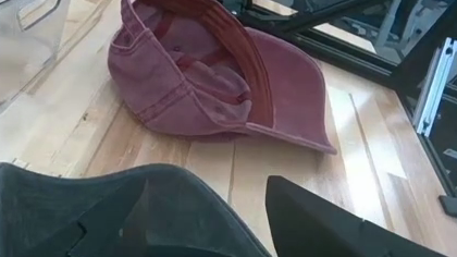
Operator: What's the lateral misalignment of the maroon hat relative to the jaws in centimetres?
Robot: 3.2 right
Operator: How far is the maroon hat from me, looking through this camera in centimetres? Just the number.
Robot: 43.2
